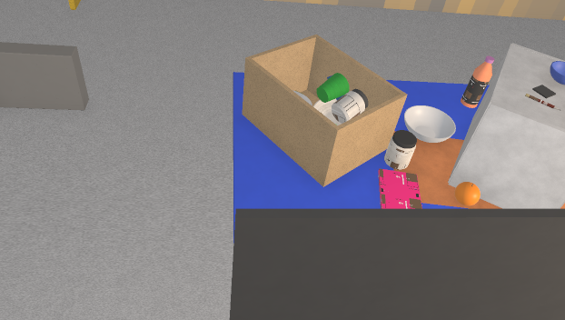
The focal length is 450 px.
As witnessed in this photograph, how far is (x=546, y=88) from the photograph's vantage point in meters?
1.237

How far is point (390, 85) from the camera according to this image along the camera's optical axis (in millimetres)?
1337

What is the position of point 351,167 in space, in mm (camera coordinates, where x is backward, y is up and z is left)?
(-1366, -23, -213)

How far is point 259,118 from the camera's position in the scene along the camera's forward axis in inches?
56.58

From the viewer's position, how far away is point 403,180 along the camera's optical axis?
4.424 feet

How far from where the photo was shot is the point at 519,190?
1263 millimetres

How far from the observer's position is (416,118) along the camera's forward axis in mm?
1574

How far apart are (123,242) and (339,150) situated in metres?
1.293

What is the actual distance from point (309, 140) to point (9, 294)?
1446 mm

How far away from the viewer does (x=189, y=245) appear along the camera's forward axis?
6.932 feet

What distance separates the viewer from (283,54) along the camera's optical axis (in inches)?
56.85

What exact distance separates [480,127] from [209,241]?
1.371 m

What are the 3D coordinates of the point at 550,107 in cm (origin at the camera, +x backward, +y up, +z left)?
(-117.6, 14.1, -72.1)

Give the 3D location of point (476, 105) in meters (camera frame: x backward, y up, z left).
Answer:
(-1.693, 0.209, -0.747)

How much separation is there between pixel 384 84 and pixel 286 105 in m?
0.314

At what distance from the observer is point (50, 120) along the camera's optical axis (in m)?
2.615

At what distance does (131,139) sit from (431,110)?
1.713 m
